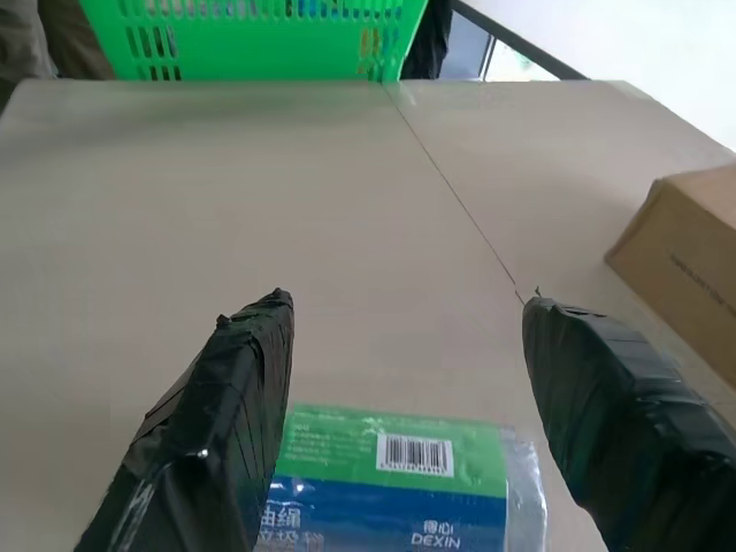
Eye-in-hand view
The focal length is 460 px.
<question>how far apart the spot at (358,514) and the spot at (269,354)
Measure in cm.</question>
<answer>Roughly 11.1 centimetres.</answer>
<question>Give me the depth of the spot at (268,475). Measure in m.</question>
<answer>Roughly 0.076 metres.</answer>
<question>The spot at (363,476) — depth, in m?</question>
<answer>Roughly 0.166 metres.</answer>
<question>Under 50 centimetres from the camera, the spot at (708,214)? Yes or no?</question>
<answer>Yes.</answer>
